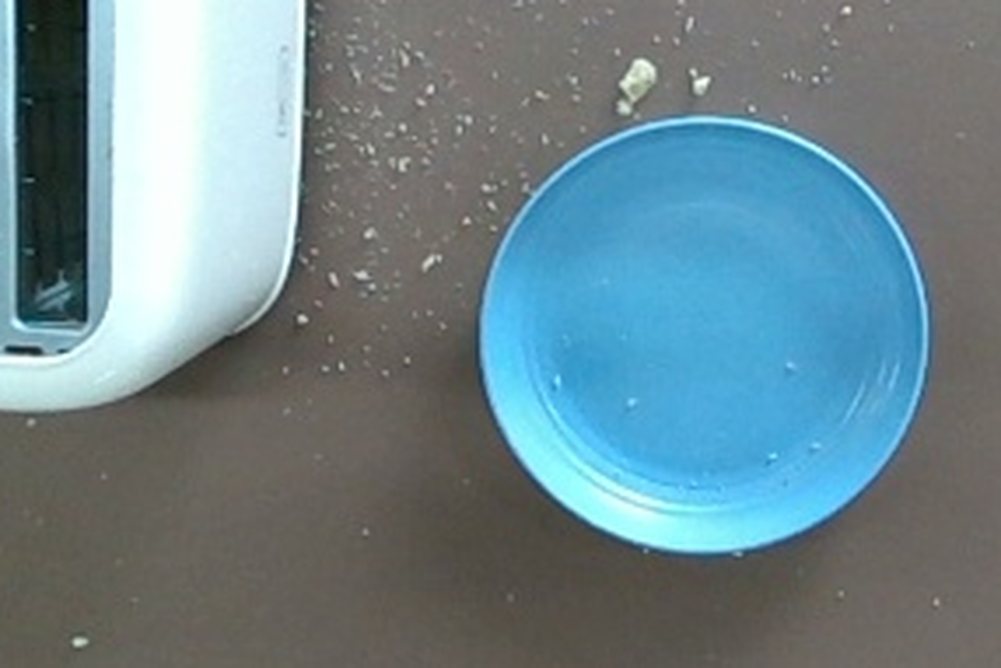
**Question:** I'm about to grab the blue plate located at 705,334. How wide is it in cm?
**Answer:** 19.8 cm

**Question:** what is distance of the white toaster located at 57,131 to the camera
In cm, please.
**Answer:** 47.1 cm

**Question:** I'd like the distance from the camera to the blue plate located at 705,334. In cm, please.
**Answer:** 61.9 cm

